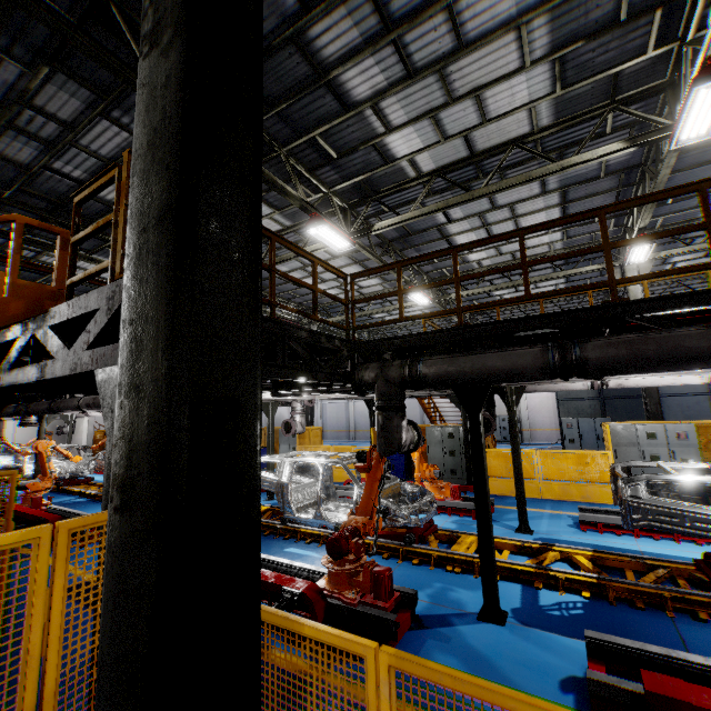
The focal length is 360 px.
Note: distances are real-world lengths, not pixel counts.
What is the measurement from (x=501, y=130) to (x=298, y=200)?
499cm

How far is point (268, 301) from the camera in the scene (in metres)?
4.90

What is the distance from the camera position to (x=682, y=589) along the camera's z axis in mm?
5039

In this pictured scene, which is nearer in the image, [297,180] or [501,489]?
[297,180]

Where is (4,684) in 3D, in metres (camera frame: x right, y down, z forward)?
(-3.99, 3.75, 4.05)

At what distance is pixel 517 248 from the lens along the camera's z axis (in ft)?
47.0

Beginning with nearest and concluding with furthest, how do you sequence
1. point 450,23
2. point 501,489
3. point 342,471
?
1. point 450,23
2. point 501,489
3. point 342,471

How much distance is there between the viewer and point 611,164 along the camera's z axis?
9.52 m

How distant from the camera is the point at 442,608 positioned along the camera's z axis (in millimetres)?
5266

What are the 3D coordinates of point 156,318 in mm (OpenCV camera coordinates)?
(-759, -142, 1354)

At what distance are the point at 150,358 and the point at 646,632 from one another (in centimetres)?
653

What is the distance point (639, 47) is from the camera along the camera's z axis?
251 inches

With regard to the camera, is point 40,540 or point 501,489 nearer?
point 40,540

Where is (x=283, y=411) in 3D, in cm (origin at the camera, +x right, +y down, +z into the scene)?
(-828, 648, 4106)

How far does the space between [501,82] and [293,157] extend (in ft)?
15.6

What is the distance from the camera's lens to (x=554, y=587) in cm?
575

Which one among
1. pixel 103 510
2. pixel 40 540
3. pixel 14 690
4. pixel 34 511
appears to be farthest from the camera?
pixel 34 511

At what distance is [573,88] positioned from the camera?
7074 millimetres

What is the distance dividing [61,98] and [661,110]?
12285 mm

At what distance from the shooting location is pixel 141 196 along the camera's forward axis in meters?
1.52

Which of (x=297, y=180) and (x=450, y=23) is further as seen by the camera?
(x=297, y=180)

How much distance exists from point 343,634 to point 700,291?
5219mm

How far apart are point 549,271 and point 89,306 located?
18293mm
